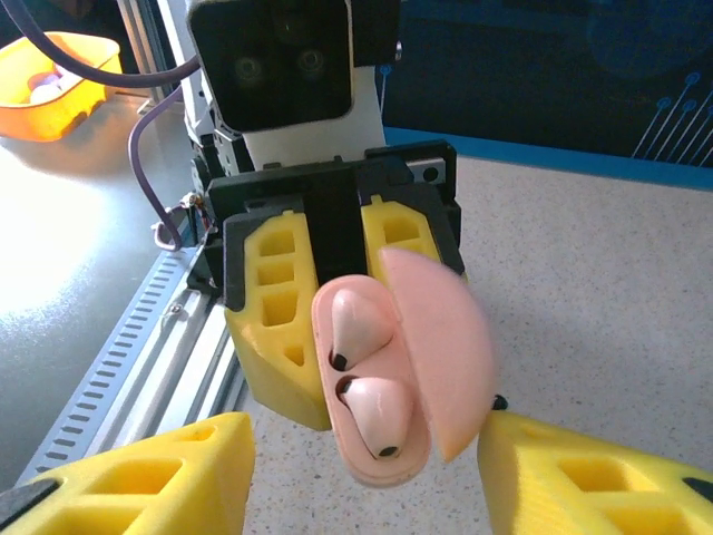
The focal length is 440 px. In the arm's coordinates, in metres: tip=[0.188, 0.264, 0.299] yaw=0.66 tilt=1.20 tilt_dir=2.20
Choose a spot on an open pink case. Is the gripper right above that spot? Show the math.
Open pink case: pixel (383, 466)
Going straight down, the gripper lands at: (364, 434)
Error right in the picture ≈ 0.004 m
Error up in the picture ≈ -0.006 m
Picture right, in the arm's axes = (cos(yaw), sin(yaw)) = (cos(0.66), sin(0.66)) = (0.790, 0.613)
Picture up, in the arm's axes = (-sin(yaw), cos(yaw)) = (-0.613, 0.790)
Move = error right × picture right + error up × picture up = 0.004 × (0.790, 0.613) + (-0.006) × (-0.613, 0.790) = (0.007, -0.002) m
New position = tip + move = (0.188, 0.264) + (0.007, -0.002) = (0.195, 0.262) m
Distance to move = √(0.007² + (-0.002)²) = 0.007 m
Lined up (within 0.02 m)? 0.007 < 0.02, so yes
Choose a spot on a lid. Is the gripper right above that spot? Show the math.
Lid: pixel (441, 357)
Going straight down, the gripper lands at: (364, 434)
Error right in the picture ≈ 0.014 m
Error up in the picture ≈ 0.008 m
Picture right, in the arm's axes = (cos(yaw), sin(yaw)) = (cos(0.66), sin(0.66)) = (0.790, 0.613)
Picture up, in the arm's axes = (-sin(yaw), cos(yaw)) = (-0.613, 0.790)
Move = error right × picture right + error up × picture up = 0.014 × (0.790, 0.613) + 0.008 × (-0.613, 0.790) = (0.006, 0.015) m
New position = tip + move = (0.188, 0.264) + (0.006, 0.015) = (0.194, 0.279) m
Distance to move = √(0.006² + 0.015²) = 0.016 m
Lined up (within 0.02 m)? 0.016 < 0.02, so yes
